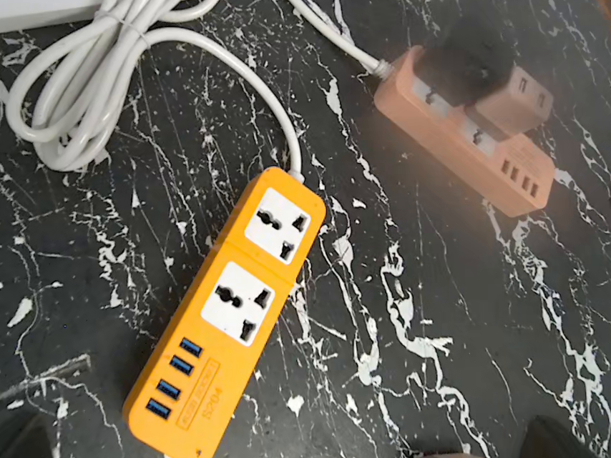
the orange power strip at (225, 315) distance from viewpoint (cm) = 26.3
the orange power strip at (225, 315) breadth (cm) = 5.1
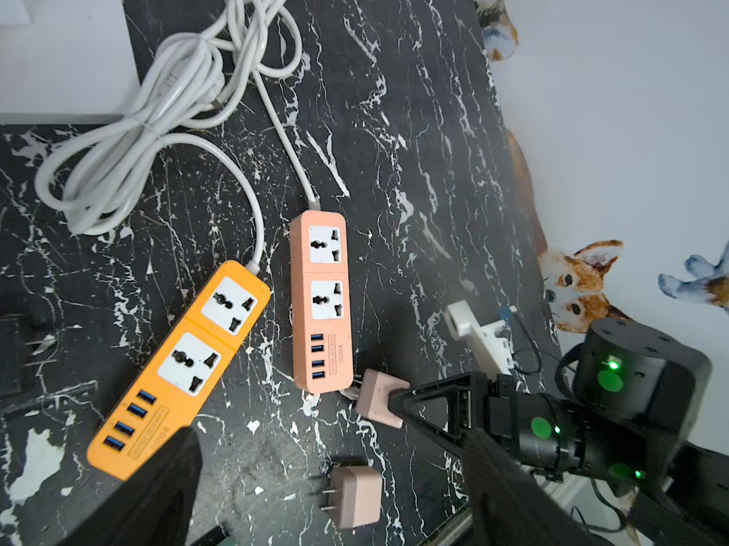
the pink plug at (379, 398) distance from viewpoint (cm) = 31.3
